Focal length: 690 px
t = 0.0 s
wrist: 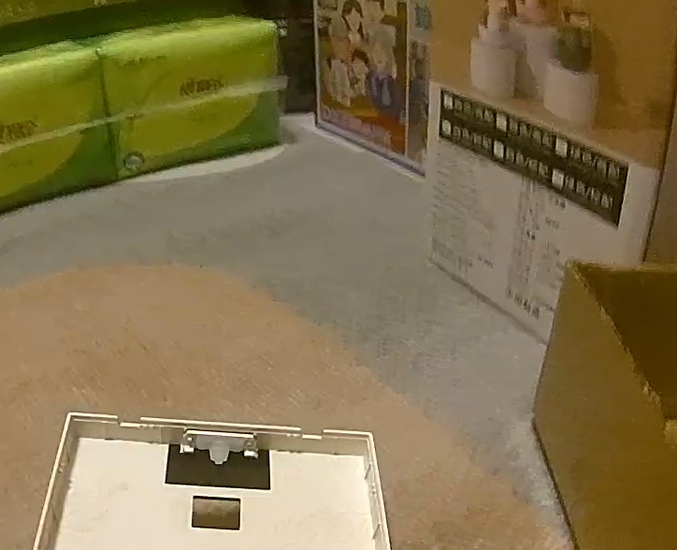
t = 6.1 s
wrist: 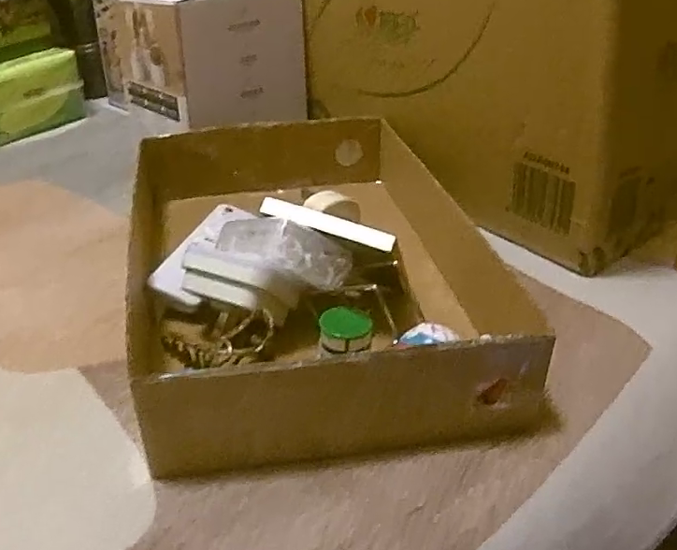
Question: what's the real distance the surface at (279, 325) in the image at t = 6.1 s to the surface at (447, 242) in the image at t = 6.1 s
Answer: 14.2 cm.

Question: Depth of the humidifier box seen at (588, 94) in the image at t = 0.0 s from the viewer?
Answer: 24.7 cm.

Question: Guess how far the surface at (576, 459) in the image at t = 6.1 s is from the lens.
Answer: 35.9 cm.

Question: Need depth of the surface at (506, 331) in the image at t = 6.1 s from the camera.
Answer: 40.5 cm.

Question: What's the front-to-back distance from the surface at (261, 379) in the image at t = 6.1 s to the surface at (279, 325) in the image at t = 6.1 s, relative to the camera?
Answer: 10.3 cm.

